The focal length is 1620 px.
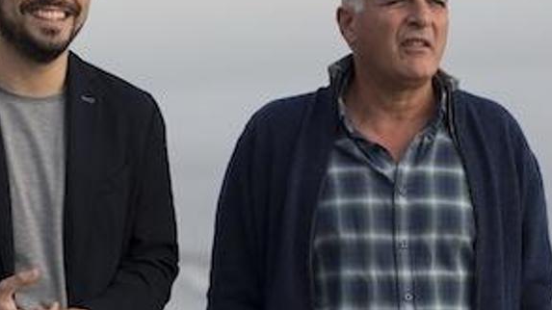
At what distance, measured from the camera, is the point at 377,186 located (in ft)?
11.5

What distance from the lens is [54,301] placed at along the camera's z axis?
11.3ft

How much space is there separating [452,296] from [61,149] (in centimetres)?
90

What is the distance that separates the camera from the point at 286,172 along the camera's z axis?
11.8 ft

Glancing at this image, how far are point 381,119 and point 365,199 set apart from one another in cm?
20

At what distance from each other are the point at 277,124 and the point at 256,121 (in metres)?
0.05

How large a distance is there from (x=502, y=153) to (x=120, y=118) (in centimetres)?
85

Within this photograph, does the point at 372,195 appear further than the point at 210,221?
No

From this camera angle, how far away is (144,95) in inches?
144

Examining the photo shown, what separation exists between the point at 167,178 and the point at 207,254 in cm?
1335

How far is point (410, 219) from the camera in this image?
3484 mm

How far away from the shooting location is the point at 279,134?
366 centimetres

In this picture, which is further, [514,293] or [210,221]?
[210,221]

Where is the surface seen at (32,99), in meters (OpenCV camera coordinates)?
(-0.53, -0.12, 3.51)

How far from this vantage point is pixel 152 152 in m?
3.60

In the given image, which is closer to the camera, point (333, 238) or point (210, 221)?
point (333, 238)

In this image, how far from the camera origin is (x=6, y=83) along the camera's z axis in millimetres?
3517

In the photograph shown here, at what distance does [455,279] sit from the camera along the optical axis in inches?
137

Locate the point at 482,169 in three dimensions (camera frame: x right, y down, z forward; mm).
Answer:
(451, 33, 3548)

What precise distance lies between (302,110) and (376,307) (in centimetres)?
51

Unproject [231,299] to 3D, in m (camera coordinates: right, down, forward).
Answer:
(-0.10, 0.33, 3.67)
